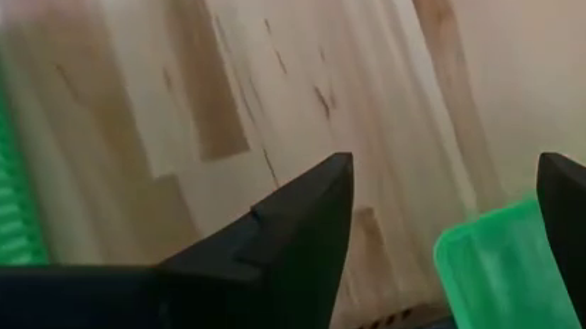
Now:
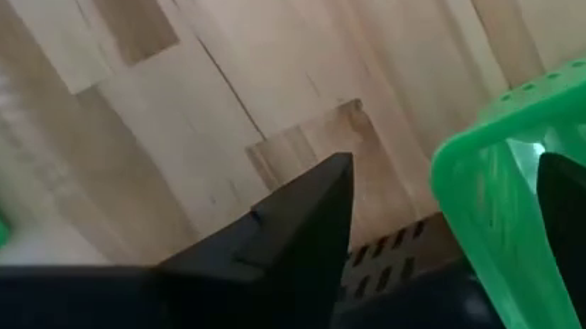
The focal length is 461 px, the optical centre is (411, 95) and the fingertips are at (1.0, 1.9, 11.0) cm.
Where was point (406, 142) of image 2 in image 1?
[402, 245]
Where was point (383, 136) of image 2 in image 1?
[386, 239]
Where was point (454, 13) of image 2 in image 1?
[446, 150]
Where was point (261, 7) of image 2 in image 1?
[314, 135]
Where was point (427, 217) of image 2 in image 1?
[411, 307]
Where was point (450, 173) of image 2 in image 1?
[448, 250]
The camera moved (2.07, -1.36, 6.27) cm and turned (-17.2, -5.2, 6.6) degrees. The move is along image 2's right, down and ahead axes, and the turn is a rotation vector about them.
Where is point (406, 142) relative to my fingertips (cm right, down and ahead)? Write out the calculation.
Same point in image 1: (402, 245)
Lens distortion: small
With the camera's turn undone = (402, 245) rotated by (17.2, 5.2, -6.6) degrees = (452, 100)
Shift in x = 452 - 406 = 46 px
Pixels from centre = 452 - 411 = 41 px
Depth = (focal length * move right - pixels from centre * move ahead) / shift = (461 * 2.07 - 41 * 6.27) / 46 = (954.27 - 257.07) / 46 = 697.2 / 46 = 15.2 cm
Right of the camera = (x - centre x) * depth / focal length = (406 - 411) * 15.2 / 461 = -0.2 cm
Down from the camera = (y - centre y) * depth / focal length = (142 - 95) * 15.2 / 461 = 1.5 cm
Offset = (right, down, depth) - fingertips = (-0.2, 1.5, 15.2) - (1.0, 1.9, 11.0) = (-1.2, -0.4, 4.2) cm
Between the fingers? no
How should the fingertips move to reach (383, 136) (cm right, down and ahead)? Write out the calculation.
Same point in image 1: (386, 239)
Lens distortion: small
With the camera's turn undone = (386, 239) rotated by (17.2, 5.2, -6.6) degrees = (436, 96)
Shift in x = 436 - 383 = 53 px
Pixels from centre = 436 - 411 = 25 px
Depth = (focal length * move right - pixels from centre * move ahead) / shift = (461 * 2.07 - 25 * 6.27) / 53 = (954.27 - 156.75) / 53 = 797.52 / 53 = 15.0 cm
Right of the camera = (x - centre x) * depth / focal length = (383 - 411) * 15.0 / 461 = -0.9 cm
Down from the camera = (y - centre y) * depth / focal length = (136 - 95) * 15.0 / 461 = 1.3 cm
Offset = (right, down, depth) - fingertips = (-0.9, 1.3, 15.0) - (1.0, 1.9, 11.0) = (-1.9, -0.6, 4.0) cm
Between the fingers? no
